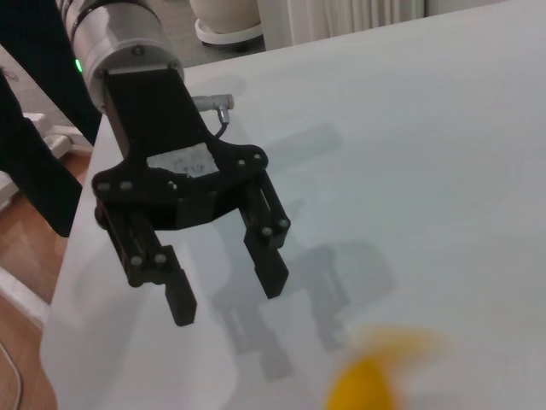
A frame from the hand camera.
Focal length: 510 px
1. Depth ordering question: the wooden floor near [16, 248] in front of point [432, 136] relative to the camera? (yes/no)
No.
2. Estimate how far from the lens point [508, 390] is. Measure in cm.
28.4 centimetres.
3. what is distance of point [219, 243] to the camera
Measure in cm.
40.8 centimetres.
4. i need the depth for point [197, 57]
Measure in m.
2.188 metres.
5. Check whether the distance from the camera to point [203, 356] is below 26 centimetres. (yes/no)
No.
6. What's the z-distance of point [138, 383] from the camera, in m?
0.326 metres.
